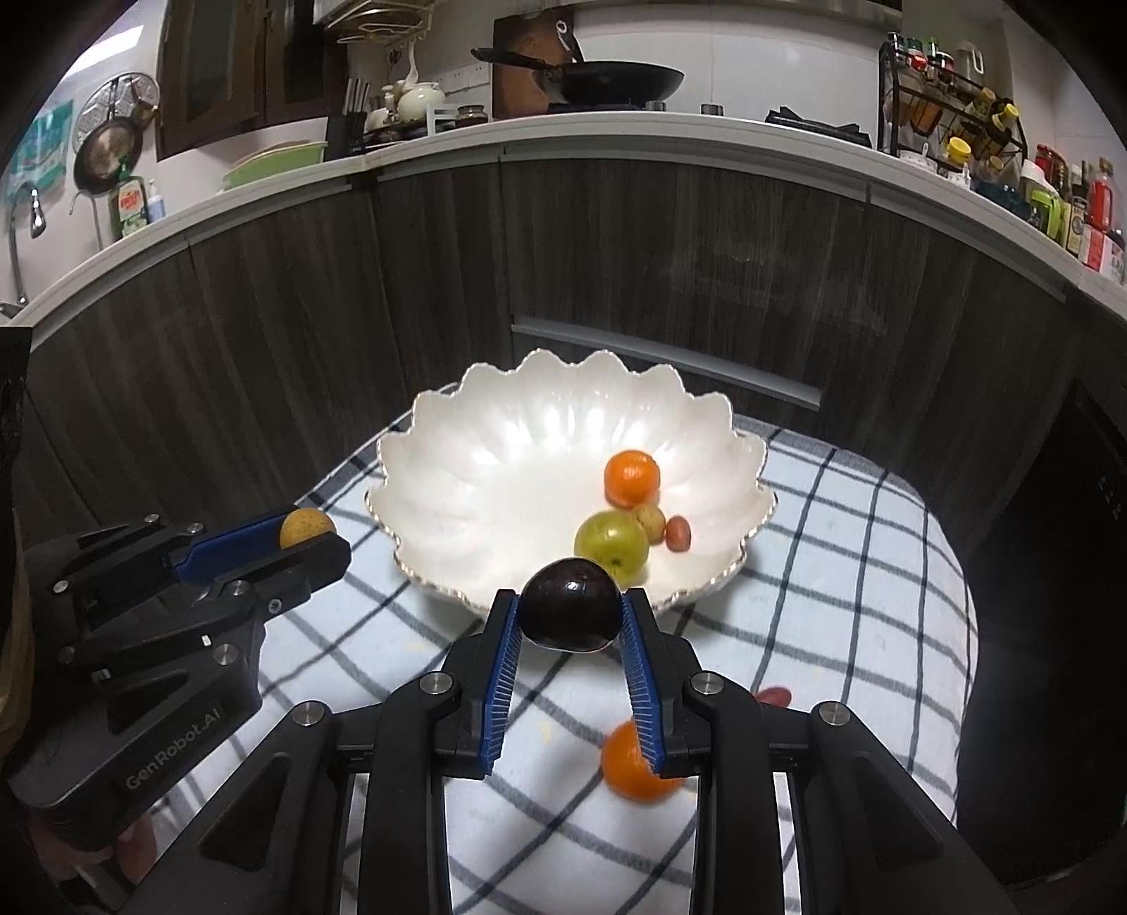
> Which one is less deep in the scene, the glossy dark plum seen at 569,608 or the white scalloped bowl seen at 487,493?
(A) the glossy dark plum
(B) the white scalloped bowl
(A)
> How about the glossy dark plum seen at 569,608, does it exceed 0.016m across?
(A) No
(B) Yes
(B)
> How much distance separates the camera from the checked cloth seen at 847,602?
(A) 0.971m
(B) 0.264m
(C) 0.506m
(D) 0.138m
(B)
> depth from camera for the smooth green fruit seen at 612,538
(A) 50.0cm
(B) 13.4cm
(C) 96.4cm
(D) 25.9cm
(D)
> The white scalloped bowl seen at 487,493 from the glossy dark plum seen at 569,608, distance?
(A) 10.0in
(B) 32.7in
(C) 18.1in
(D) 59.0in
(A)
